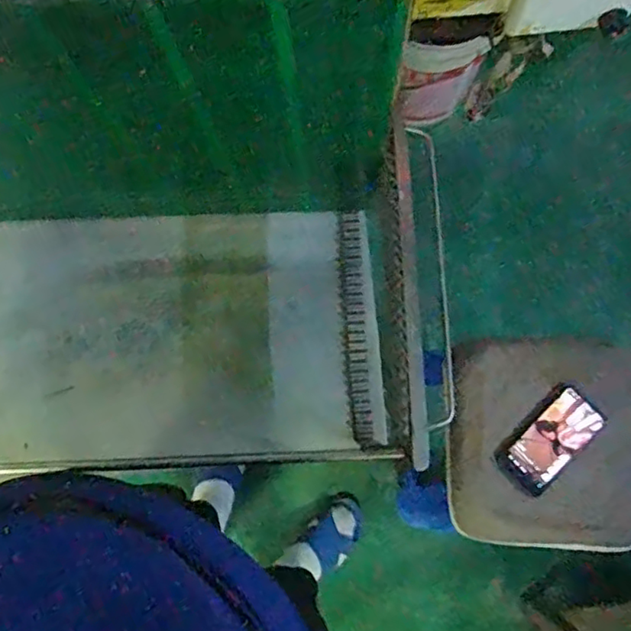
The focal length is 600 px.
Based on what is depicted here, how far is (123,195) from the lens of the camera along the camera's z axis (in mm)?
852

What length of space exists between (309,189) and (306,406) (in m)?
0.312

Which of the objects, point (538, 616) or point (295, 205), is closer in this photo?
point (295, 205)

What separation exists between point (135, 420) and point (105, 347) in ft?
0.396

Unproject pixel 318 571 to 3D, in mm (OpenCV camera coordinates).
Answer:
(7, 517, 1213)

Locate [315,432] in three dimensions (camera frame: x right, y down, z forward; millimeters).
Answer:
(-1, 164, 839)

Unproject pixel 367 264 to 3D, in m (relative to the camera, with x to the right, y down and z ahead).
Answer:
(0.075, -0.074, 0.872)

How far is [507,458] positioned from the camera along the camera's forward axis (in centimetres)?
89.0

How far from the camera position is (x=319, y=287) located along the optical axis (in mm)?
879

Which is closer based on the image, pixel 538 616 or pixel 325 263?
pixel 325 263

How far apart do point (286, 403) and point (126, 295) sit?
0.291 metres

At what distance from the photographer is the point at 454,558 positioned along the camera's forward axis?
1.319 m

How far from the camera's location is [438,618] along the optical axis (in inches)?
50.30

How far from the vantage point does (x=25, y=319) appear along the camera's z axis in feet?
2.911

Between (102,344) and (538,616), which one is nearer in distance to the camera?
(102,344)

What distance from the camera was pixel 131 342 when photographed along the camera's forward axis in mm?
882

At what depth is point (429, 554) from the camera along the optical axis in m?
1.340

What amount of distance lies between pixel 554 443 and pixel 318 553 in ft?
1.884

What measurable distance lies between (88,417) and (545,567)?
3.205 feet

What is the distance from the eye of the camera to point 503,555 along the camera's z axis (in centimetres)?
128.6

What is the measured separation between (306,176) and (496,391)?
0.435m
